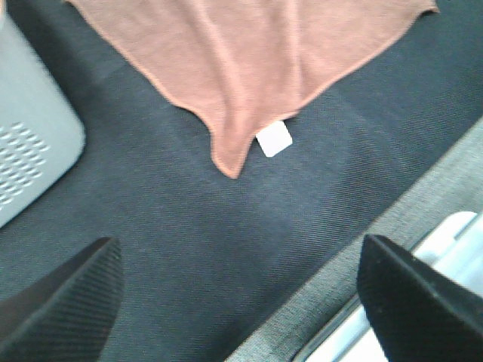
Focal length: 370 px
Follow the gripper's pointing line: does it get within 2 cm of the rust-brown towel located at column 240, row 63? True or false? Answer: false
